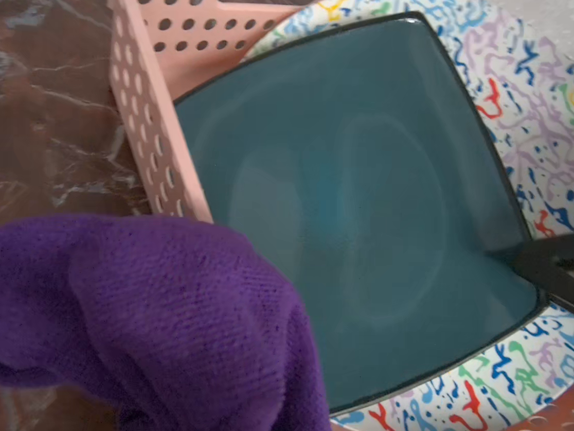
* **measured depth of the teal square plate at pixel 347,210 (metres):** 0.197
* **d(point 71,172, the teal square plate at pixel 347,210) (metres):** 0.152
* **range to point 476,75 (metres):** 0.240
* **point 76,97 / point 303,33 distance (metres):** 0.139
* **distance camera to point 344,356 (metres):** 0.184
* **distance from camera to point 76,97 (metres):** 0.185
* **camera depth of point 303,33 (metres):** 0.214
* **true distance point 241,67 to point 481,72 (metres):** 0.149
